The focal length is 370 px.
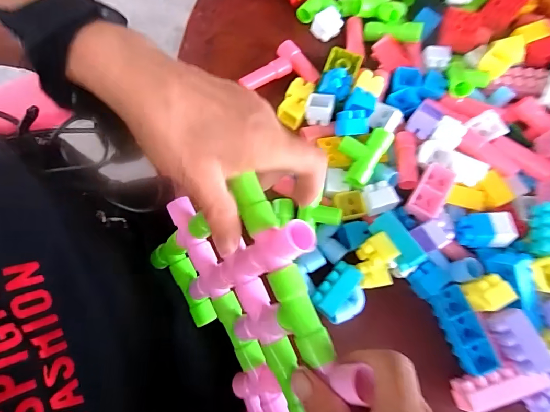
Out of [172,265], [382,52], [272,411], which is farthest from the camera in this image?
[382,52]

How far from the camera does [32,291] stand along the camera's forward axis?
0.615ft

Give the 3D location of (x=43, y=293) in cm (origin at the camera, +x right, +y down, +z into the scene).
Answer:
(-12.7, 4.8, 19.2)

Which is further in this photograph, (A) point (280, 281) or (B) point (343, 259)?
(B) point (343, 259)

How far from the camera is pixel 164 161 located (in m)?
0.203

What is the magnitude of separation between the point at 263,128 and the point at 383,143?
175 mm

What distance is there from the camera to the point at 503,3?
1.338 ft

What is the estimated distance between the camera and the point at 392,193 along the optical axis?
333 mm

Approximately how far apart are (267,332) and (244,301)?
2.5 cm

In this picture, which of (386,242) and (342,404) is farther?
(386,242)

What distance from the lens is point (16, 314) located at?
178mm

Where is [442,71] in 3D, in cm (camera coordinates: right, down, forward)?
(17.1, -13.9, 40.0)

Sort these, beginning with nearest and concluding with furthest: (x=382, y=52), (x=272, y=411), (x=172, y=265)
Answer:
(x=272, y=411) → (x=172, y=265) → (x=382, y=52)

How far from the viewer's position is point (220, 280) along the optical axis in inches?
10.68

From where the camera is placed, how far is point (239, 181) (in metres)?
0.223

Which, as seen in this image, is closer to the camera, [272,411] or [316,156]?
[316,156]

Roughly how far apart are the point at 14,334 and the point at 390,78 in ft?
1.263

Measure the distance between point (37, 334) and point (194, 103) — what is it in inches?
5.79

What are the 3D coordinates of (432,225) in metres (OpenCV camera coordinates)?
(0.130, 0.016, 0.321)

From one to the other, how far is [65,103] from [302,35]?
0.298 meters

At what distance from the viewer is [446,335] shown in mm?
340

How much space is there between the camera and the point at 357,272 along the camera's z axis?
0.330 m

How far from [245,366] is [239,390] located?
0.027m
